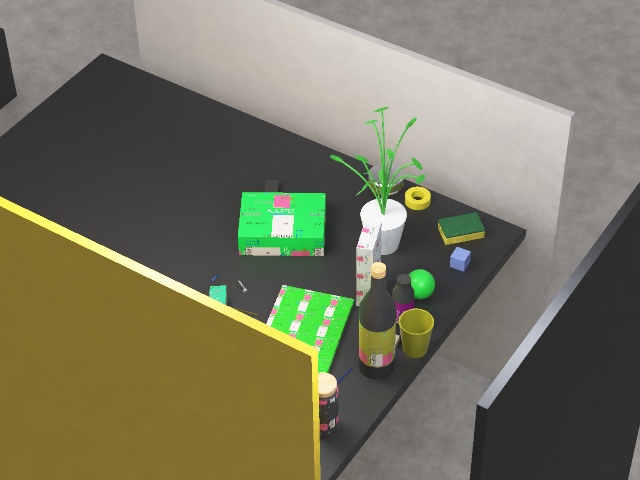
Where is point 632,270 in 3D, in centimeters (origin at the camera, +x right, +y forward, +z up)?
(62.0, 299.9, -6.1)

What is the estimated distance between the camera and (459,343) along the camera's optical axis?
4191mm

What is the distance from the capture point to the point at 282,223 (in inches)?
136.11

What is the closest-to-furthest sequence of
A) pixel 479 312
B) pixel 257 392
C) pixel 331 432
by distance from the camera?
1. pixel 257 392
2. pixel 331 432
3. pixel 479 312

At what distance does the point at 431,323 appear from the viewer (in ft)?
10.533

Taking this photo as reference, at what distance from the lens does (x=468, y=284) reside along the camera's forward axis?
11.142 feet

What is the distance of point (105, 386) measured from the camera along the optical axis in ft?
10.372

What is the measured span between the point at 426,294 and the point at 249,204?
47.9 centimetres

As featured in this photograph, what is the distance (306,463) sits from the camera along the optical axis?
2895 millimetres

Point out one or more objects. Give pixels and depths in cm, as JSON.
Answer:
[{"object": "block", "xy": [460, 259], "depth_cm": 340.3}, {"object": "ball", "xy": [422, 283], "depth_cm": 331.9}]

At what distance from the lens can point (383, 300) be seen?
10.029 ft

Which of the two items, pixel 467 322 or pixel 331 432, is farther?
pixel 467 322

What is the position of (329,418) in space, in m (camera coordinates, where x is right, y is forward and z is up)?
(0.019, 3.050, -0.360)

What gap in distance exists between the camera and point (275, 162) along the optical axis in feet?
12.134

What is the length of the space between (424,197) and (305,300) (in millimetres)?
430

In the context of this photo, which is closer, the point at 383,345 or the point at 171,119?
the point at 383,345

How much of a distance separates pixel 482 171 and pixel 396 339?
644 millimetres

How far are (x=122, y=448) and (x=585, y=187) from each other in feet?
6.702
